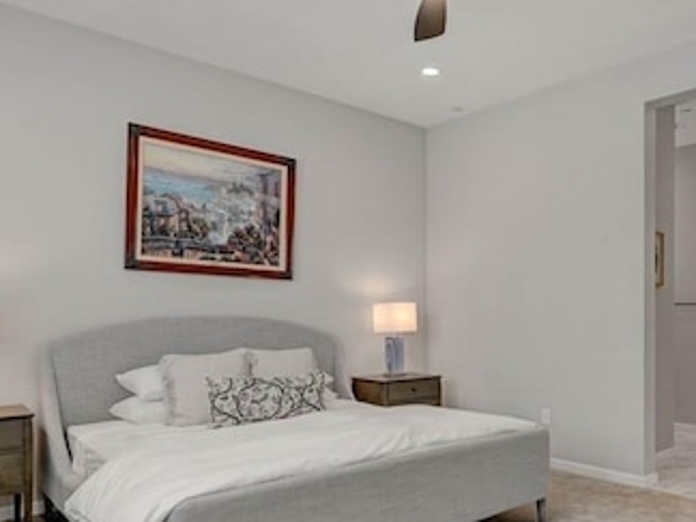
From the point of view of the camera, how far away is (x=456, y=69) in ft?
15.0

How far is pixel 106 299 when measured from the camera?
4.29 m

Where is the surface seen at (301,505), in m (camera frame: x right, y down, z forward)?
(-0.17, 0.93, 2.47)

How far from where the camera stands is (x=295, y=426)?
332 cm

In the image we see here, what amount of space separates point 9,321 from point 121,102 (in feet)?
4.84

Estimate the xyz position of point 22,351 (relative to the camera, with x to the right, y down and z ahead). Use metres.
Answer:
(-1.79, 0.52, 3.98)

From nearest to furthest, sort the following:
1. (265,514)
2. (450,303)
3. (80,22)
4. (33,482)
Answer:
(265,514) → (33,482) → (80,22) → (450,303)

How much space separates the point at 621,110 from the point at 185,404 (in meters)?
3.33

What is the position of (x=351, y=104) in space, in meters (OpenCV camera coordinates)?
(0.06, -1.25, 5.44)

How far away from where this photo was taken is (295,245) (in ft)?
16.7

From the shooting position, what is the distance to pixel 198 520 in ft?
7.32

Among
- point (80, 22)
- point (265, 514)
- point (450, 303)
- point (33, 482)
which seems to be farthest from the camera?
point (450, 303)

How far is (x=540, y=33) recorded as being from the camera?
154 inches

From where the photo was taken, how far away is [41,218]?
411 cm

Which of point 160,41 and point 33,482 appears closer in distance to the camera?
point 33,482

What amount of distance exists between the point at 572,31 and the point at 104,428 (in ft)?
11.4

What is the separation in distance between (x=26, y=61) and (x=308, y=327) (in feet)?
7.89

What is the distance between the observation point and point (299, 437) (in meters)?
2.91

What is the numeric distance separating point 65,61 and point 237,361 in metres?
2.02

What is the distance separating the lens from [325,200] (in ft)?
17.4

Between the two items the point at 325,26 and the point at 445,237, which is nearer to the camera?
the point at 325,26

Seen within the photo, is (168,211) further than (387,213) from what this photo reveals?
No

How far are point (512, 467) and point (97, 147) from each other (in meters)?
3.10
